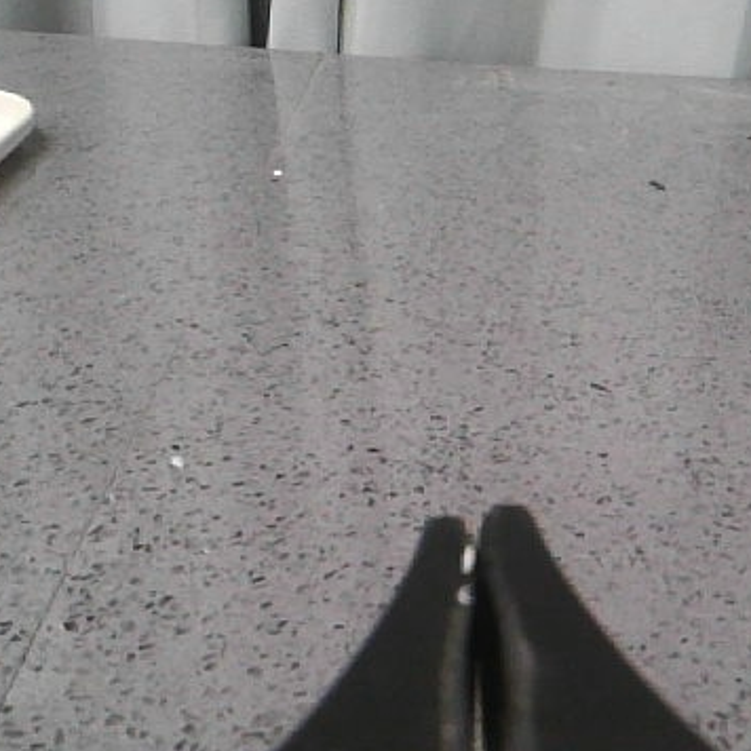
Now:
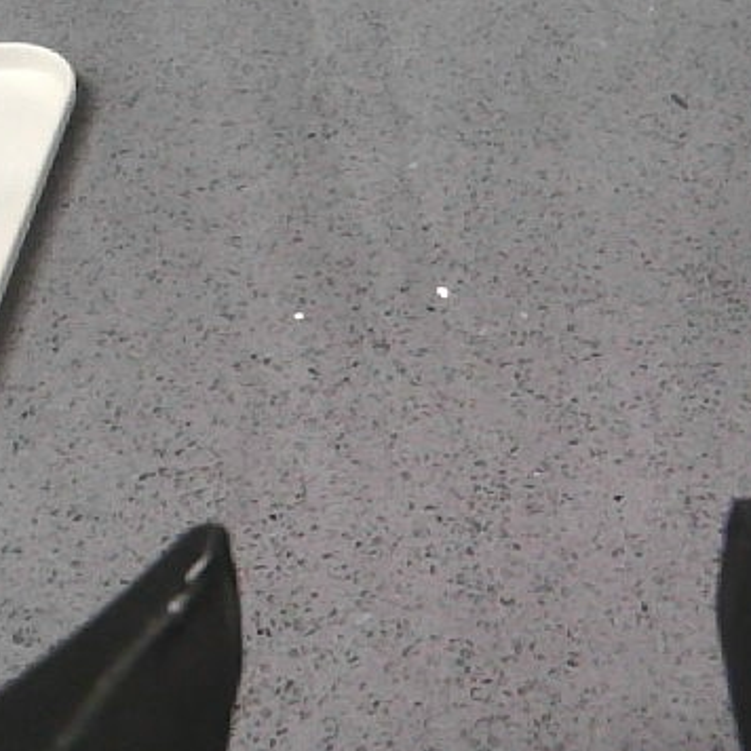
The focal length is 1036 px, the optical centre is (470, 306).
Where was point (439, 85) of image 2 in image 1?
[412, 160]
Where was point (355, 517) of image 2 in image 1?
[279, 453]
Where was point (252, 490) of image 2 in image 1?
[154, 422]
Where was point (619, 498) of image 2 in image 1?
[604, 455]
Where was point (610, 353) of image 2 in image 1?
[591, 344]
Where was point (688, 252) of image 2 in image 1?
[674, 279]
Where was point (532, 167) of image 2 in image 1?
[506, 215]
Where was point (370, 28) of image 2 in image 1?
[345, 123]
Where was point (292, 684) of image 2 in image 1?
[170, 599]
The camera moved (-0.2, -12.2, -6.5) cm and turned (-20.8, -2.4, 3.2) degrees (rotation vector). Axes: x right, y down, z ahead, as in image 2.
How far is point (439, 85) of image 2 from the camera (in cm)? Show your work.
In image 1: (412, 160)
Lens distortion: small
With the camera's turn undone = (412, 160) rotated by (20.8, 2.4, -3.2) degrees = (431, -260)
Shift in y = -260 − 85 = -345 px
Pixels from centre = -260 − 306 = -566 px
Depth = (focal length × move down − pixels from centre × move ahead) / shift = (1036 × (-12.2) − (-566) × (-6.5)) / (-345) = (-12639.2 − 3679) / (-345) = -16318.2 / (-345) = 47.3 cm
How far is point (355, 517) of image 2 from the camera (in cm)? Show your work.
In image 1: (279, 453)
Lens distortion: small
With the camera's turn undone = (279, 453) rotated by (20.8, 2.4, -3.2) degrees = (320, 82)
Shift in y = 82 − 517 = -435 px
Pixels from centre = 82 − 306 = -224 px
Depth = (focal length × move down − pixels from centre × move ahead) / shift = (1036 × (-12.2) − (-224) × (-6.5)) / (-435) = (-12639.2 − 1456) / (-435) = -14095.2 / (-435) = 32.4 cm
